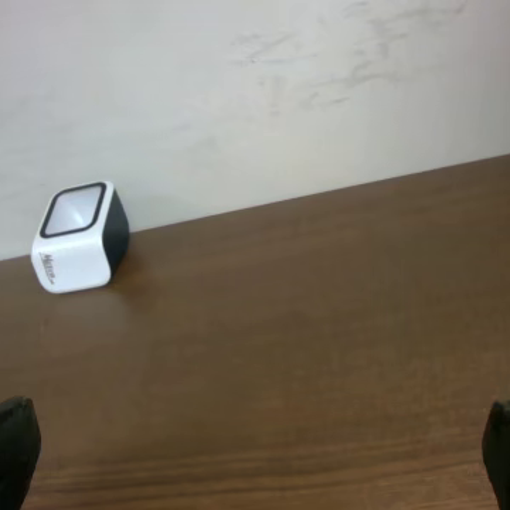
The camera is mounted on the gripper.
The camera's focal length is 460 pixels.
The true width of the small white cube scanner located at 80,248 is 0.115 m.
